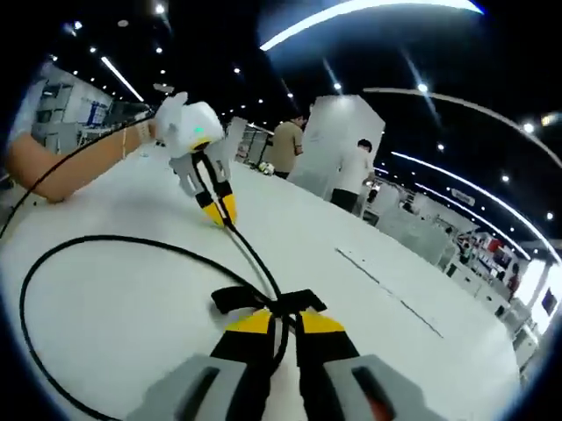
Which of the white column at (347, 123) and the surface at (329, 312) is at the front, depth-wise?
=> The surface at (329, 312), it seems.
